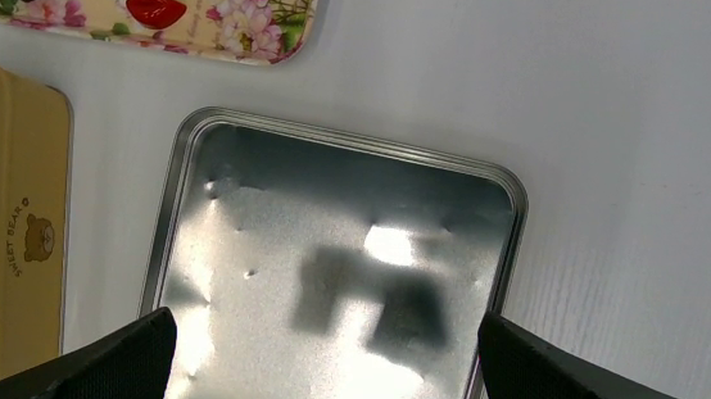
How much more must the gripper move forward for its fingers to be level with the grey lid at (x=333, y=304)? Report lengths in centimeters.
That'd be 7.3 cm.

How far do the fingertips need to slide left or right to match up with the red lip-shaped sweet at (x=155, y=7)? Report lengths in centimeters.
Roughly 9.4 cm left.

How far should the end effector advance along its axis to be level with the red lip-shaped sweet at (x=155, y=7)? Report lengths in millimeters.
Roughly 196 mm.

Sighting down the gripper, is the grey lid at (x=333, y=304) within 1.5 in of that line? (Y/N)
N

